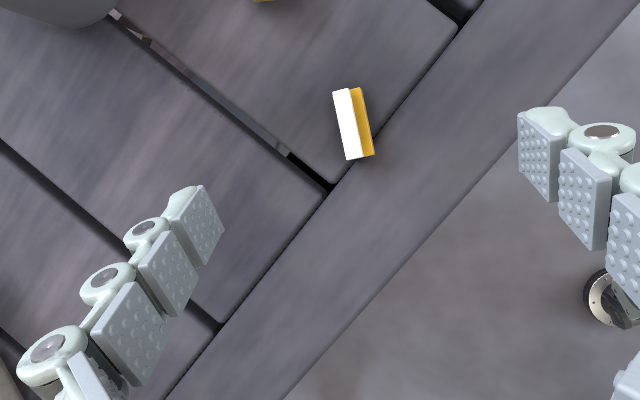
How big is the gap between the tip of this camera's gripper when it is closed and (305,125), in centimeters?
7.1

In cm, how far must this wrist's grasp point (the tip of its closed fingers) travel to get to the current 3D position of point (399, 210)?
6.5

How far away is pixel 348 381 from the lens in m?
0.71

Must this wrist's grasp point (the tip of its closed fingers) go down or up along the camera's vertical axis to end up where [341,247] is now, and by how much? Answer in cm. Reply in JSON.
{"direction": "down", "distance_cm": 3.4}

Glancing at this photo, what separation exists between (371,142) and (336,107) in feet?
0.08

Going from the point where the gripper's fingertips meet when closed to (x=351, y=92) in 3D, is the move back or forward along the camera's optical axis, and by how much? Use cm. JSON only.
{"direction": "forward", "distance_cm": 4.4}

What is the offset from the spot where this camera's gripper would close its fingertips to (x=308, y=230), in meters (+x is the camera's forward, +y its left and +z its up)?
(0.067, 0.019, -0.025)

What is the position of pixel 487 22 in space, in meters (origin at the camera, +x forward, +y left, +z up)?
(0.187, -0.079, 0.083)

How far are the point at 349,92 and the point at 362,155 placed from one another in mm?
30

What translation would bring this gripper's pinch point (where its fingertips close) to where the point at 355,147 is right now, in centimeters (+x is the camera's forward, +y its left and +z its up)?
(4.1, -0.4, 1.7)

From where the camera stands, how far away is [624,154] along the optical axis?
0.10 metres

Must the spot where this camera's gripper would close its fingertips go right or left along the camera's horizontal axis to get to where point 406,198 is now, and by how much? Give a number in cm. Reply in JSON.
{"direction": "right", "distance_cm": 3.1}

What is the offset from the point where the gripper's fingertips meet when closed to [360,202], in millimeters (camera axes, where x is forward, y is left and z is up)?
(60, -8, -10)

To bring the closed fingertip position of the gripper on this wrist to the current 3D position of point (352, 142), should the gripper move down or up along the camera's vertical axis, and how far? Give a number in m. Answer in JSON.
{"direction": "up", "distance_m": 0.019}

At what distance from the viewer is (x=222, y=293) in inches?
9.08

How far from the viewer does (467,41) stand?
18.9 cm

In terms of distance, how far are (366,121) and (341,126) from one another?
0.043 ft

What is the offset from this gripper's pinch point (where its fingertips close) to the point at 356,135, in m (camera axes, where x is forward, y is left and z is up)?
(0.040, -0.004, 0.022)

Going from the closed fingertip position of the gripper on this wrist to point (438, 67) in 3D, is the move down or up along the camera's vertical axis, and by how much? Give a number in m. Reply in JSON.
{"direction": "up", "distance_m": 0.056}

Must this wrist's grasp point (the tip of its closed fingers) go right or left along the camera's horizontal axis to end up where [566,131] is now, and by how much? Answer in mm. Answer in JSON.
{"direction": "right", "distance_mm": 56}
